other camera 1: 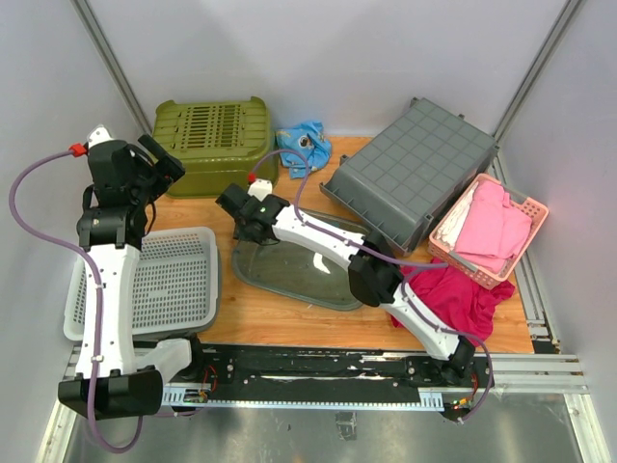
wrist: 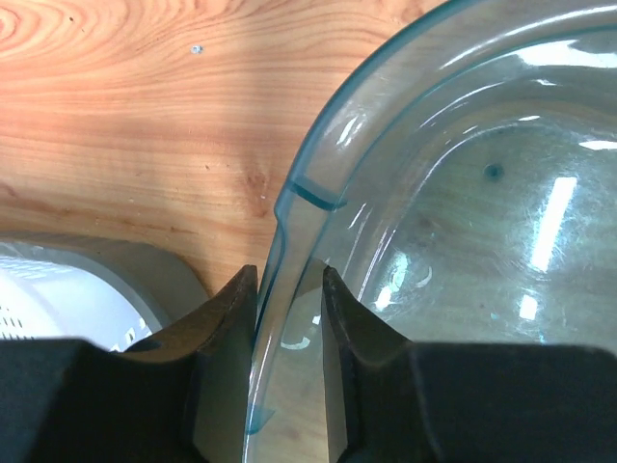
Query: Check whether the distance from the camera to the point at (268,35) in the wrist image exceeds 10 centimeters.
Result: Yes
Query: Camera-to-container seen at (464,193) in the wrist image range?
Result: 17.4 centimeters
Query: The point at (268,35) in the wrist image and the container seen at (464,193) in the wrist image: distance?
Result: 12.1 centimeters
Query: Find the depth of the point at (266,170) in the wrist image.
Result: 20.4 centimeters
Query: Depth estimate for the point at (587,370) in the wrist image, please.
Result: 3.2 centimeters
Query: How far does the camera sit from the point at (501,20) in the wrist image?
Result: 14.6 centimeters
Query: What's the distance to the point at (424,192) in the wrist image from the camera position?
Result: 18.0 centimeters
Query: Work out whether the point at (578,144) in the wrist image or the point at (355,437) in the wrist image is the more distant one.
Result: The point at (578,144) in the wrist image
